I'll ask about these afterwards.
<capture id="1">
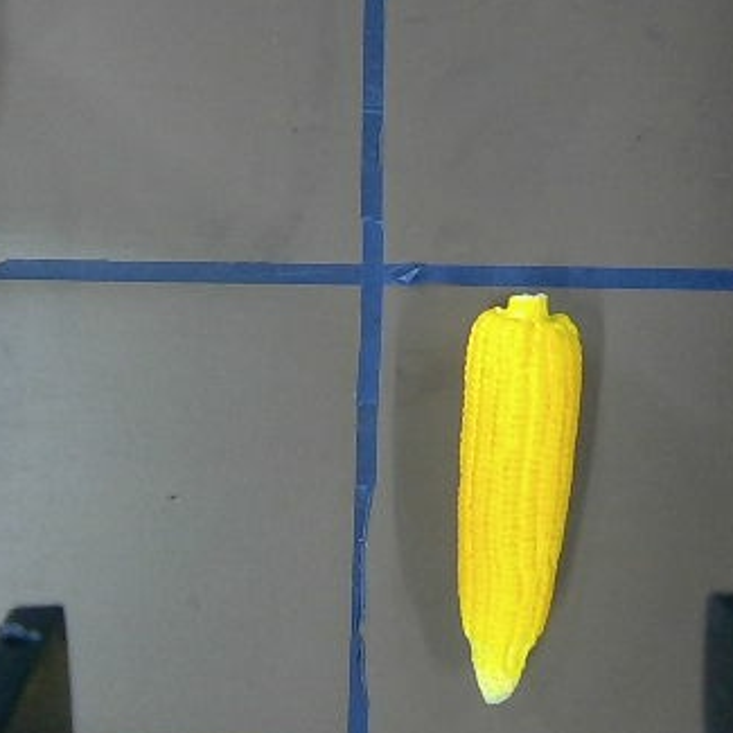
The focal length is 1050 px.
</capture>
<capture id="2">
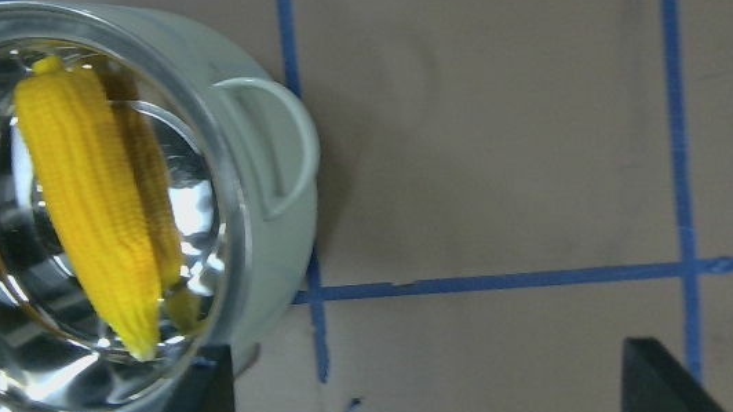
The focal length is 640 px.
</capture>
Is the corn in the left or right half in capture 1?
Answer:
Right.
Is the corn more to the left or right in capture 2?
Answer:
Left.
